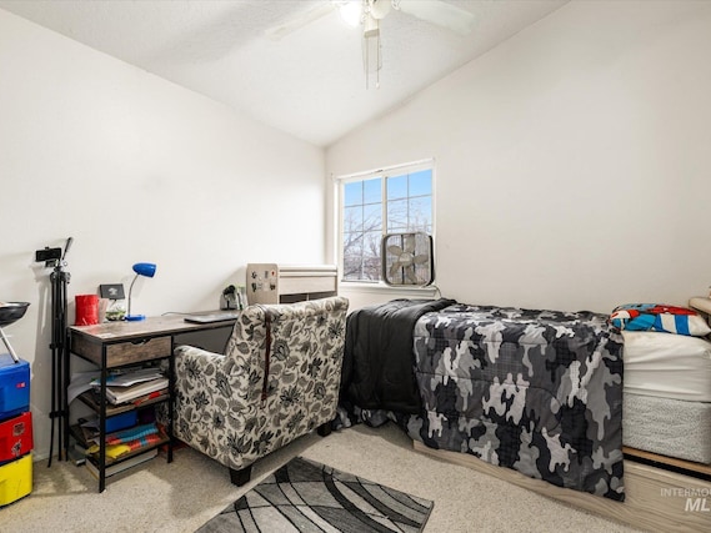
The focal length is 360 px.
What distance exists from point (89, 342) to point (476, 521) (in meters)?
2.10

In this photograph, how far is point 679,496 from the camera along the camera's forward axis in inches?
59.2

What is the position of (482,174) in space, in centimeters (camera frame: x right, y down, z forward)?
(106, -77, 302)

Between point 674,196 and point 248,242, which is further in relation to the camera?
point 248,242

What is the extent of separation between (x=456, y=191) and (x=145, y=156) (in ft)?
8.01

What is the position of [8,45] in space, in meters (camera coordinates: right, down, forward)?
(-1.86, -1.18, 1.90)

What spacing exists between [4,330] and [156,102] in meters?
1.70

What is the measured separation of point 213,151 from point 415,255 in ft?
6.26

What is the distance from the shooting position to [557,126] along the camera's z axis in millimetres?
2685

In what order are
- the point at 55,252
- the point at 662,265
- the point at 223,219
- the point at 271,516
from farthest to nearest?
the point at 223,219, the point at 662,265, the point at 55,252, the point at 271,516

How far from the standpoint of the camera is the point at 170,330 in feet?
6.53

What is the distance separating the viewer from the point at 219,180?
2960 mm

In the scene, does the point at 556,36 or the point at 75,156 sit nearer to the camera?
the point at 75,156

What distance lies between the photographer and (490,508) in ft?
5.51

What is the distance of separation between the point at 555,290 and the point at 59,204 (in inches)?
131

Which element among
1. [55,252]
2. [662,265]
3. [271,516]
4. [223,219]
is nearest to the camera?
[271,516]

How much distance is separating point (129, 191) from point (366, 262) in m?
2.19

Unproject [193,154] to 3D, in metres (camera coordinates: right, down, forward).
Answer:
(-1.26, -0.87, 2.77)

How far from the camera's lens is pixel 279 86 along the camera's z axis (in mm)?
2875

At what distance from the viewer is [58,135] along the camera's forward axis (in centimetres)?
208

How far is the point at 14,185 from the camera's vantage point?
193 centimetres

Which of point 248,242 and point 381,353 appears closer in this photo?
point 381,353

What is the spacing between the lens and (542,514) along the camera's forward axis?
5.40 feet
